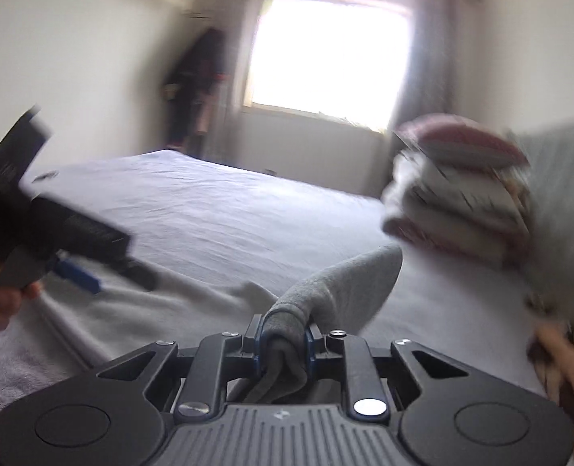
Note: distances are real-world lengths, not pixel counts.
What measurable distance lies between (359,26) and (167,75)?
1.817 metres

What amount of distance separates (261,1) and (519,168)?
274.8 cm

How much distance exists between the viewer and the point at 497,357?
350 millimetres

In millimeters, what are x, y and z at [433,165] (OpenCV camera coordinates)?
(470, -220, 862)

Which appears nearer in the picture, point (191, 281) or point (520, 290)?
point (191, 281)

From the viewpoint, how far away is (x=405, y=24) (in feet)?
6.999

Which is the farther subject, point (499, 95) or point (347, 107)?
point (347, 107)

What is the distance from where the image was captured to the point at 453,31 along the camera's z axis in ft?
6.206

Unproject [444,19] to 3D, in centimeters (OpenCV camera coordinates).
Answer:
(139.8, -191.3, 187.5)

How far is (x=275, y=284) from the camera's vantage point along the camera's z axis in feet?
1.587

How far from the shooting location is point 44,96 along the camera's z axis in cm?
122.3

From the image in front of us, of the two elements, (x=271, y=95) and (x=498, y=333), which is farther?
(x=271, y=95)

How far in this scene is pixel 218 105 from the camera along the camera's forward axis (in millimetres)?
2486

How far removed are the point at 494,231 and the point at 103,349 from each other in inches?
41.95

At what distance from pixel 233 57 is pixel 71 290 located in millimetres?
2695

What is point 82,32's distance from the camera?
50.05 inches

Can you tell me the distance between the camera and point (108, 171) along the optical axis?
1118 mm

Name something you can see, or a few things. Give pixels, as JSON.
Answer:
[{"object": "grey sweatpants", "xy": [342, 286]}, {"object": "bright window", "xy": [326, 52]}]
